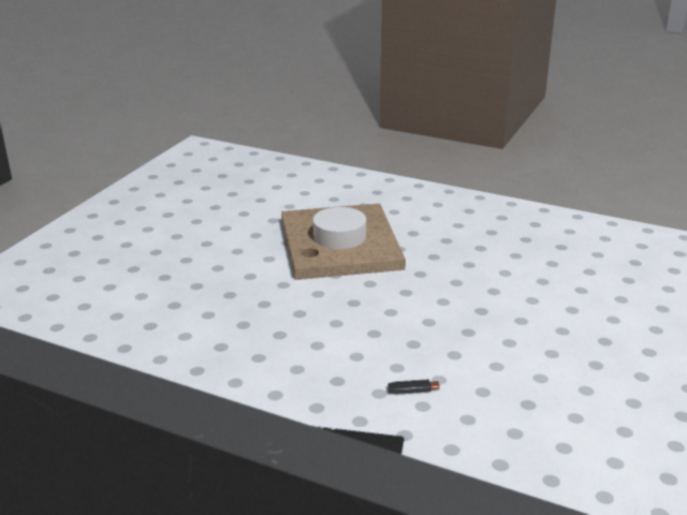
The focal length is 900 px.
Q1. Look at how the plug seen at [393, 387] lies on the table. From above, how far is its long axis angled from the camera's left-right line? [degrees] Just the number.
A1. 6

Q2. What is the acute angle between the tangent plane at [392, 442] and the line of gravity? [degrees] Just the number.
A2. 90

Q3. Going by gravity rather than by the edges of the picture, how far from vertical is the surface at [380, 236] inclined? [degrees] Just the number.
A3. 90

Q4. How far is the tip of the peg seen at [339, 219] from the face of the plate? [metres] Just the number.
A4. 0.019

